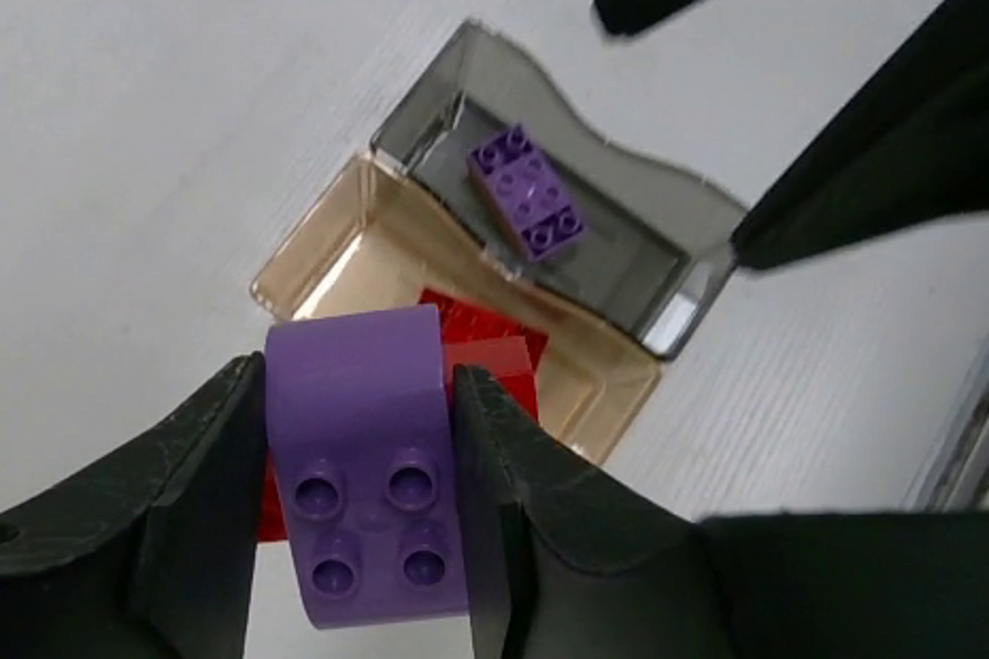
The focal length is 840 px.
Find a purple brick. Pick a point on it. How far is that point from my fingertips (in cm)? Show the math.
Where the fingertips would meet: pixel (358, 379), depth ≈ 14.9 cm
Purple brick: pixel (360, 500), depth ≈ 14.7 cm
Ahead = object depth - fingertip depth = 14.7 - 14.9 = -0.2 cm
Right of the fingertips ≈ 0.0 cm
Down from the fingertips ≈ 2.1 cm
Total distance = √(ahead² + right² + down²) = √((-0.2)² + 0.0² + 2.1²) = 2.1 cm
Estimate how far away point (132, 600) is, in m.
0.072
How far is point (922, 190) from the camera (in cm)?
13.0
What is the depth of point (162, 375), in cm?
40.1
